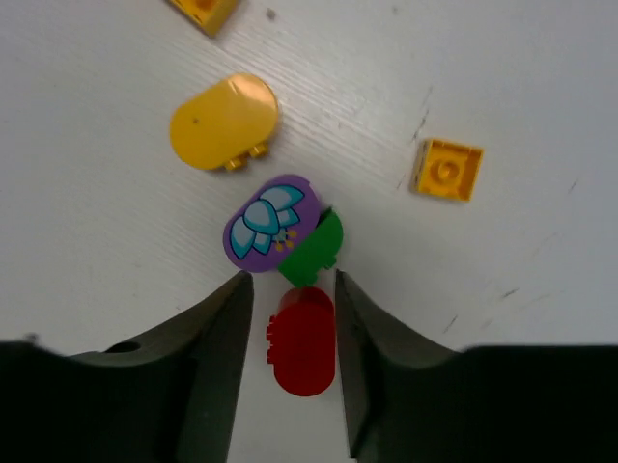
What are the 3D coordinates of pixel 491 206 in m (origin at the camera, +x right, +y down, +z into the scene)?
(0.117, -0.020, 0.243)

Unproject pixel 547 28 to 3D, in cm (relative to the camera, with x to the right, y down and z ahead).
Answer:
(14.0, -12.3, 22.0)

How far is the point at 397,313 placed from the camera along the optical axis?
260 mm

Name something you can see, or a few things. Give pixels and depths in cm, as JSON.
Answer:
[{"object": "purple flower-printed lego", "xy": [267, 223], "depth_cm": 21.6}, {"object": "red rounded lego", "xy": [304, 340], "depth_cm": 23.1}, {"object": "small orange lego", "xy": [447, 169], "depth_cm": 22.3}, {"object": "yellow rounded lego", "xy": [224, 122], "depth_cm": 20.5}]

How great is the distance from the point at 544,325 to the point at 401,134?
0.166 meters

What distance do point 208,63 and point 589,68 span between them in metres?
0.229

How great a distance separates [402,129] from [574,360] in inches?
8.56

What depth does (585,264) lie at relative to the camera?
0.250 m

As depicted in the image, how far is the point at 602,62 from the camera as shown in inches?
8.79

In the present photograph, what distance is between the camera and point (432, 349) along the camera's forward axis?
0.077 m

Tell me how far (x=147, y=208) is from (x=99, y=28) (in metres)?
0.111

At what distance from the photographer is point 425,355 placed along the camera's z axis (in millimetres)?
71

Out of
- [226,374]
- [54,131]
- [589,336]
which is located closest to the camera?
[226,374]

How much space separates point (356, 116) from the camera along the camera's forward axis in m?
0.233

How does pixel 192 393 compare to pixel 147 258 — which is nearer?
pixel 192 393

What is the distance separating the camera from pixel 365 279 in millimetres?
255

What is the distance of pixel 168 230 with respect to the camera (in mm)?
251

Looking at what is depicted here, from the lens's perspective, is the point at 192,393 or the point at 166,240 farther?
the point at 166,240
